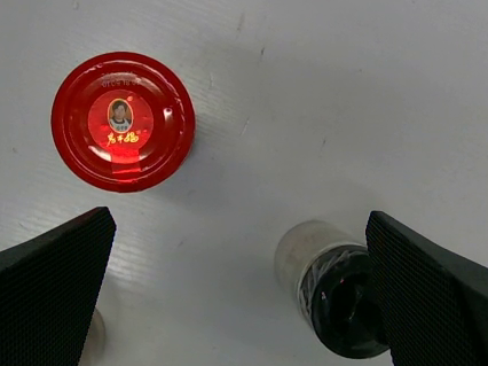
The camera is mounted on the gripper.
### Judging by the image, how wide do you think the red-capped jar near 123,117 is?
About 0.065 m, judging by the image.

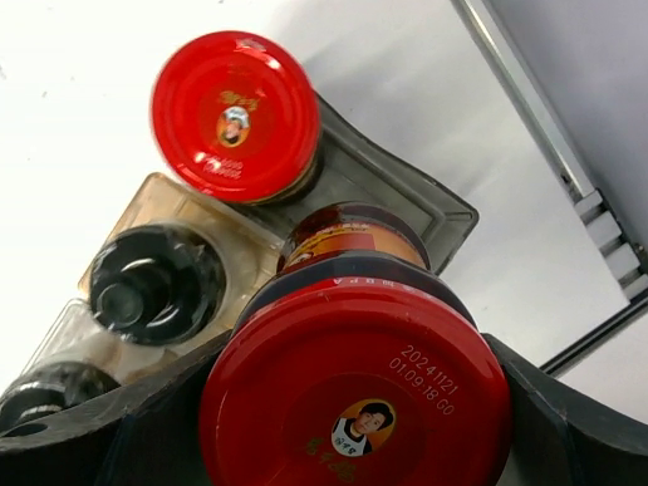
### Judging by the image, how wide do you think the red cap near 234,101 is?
About 0.065 m, judging by the image.

